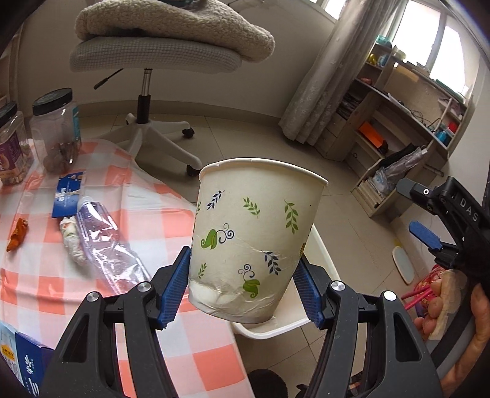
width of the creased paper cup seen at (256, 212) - 6 centimetres
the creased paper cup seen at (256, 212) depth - 8 centimetres
